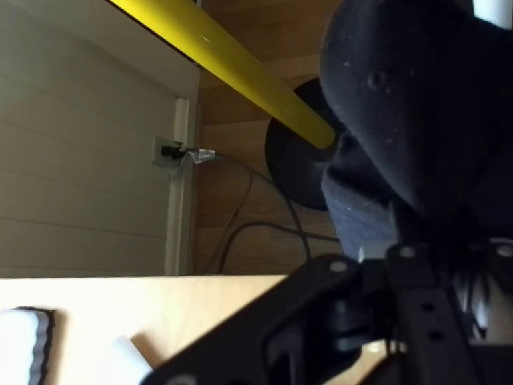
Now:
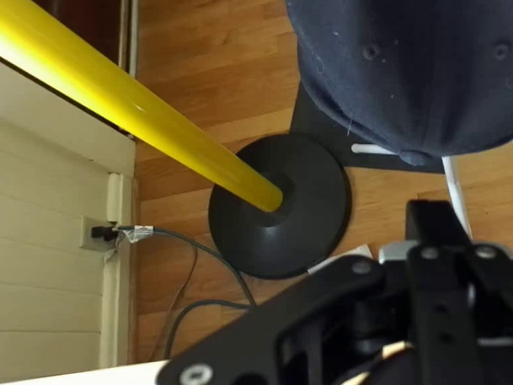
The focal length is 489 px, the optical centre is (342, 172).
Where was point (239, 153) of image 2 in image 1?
[297, 90]
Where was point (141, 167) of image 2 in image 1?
[204, 94]
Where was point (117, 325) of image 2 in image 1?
[180, 234]
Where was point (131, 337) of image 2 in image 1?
[191, 246]
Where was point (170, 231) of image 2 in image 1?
[229, 156]
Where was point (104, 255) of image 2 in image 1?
[171, 172]
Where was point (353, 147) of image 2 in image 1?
hidden
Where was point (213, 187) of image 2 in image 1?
[270, 119]
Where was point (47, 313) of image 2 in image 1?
[125, 218]
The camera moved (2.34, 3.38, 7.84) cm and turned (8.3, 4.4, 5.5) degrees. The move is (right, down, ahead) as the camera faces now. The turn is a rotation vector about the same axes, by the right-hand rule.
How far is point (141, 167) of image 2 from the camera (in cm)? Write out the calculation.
Same point in image 1: (204, 94)
Lens distortion: small
With the camera's turn undone = (204, 94) rotated by (-8.3, -4.4, -5.5) degrees = (161, 180)
Parallax in x = 161 − 141 = 20 px
Pixels from centre = 161 − 342 = -181 px
Depth = (focal length × move right − pixels from centre × move ahead) / parallax = (489 × 2.34 − (-181) × 7.84) / 20 = (1144.26 − (-1419.04)) / 20 = 2563.3 / 20 = 128.2 cm
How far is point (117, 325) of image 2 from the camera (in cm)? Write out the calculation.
Same point in image 1: (180, 234)
Lens distortion: small
With the camera's turn undone = (180, 234) rotated by (-8.3, -4.4, -5.5) degrees = (142, 329)
Parallax in x = 142 − 117 = 25 px
Pixels from centre = 142 − 342 = -200 px
Depth = (focal length × move right − pixels from centre × move ahead) / parallax = (489 × 2.34 − (-200) × 7.84) / 25 = (1144.26 − (-1568)) / 25 = 2712.26 / 25 = 108.5 cm
